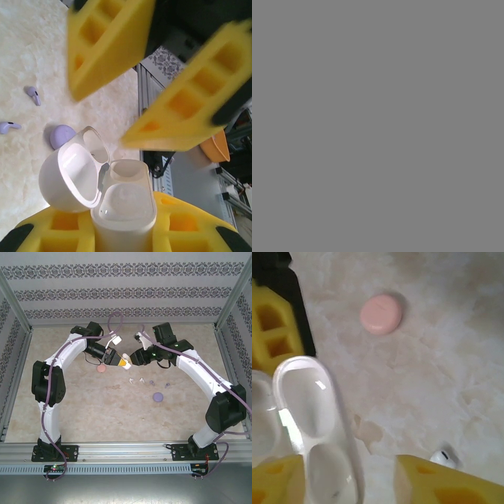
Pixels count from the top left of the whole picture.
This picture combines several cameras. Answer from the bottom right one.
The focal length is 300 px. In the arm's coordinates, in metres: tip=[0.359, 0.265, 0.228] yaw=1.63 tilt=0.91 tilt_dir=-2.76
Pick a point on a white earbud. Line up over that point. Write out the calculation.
White earbud: at (445, 457)
Going straight down, the gripper lands at: (357, 470)
Offset right in the picture ≈ 0.013 m
Offset up in the picture ≈ 0.017 m
Picture right, in the arm's axes = (cos(yaw), sin(yaw)) = (cos(1.63), sin(1.63)) = (-0.059, 0.998)
Picture up, in the arm's axes = (-sin(yaw), cos(yaw)) = (-0.998, -0.059)
Move = offset right × picture right + offset up × picture up = 0.013 × (-0.059, 0.998) + 0.017 × (-0.998, -0.059) = (-0.018, 0.012) m
Target = tip + move = (0.359, 0.265) + (-0.018, 0.012) = (0.341, 0.277) m
Distance to move = √((-0.018)² + 0.012²) = 0.022 m
Lined up already (within 0.02 m)? 0.022 ≥ 0.02, so no
